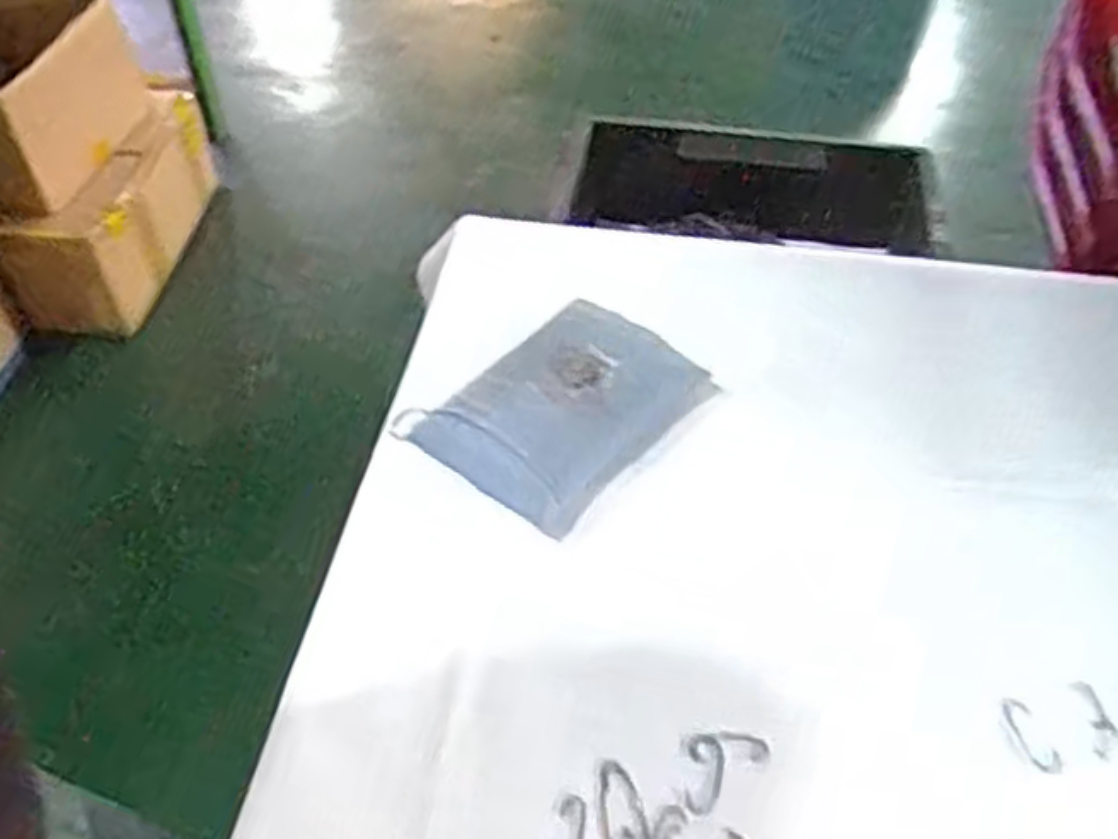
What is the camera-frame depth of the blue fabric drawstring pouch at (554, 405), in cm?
66.9
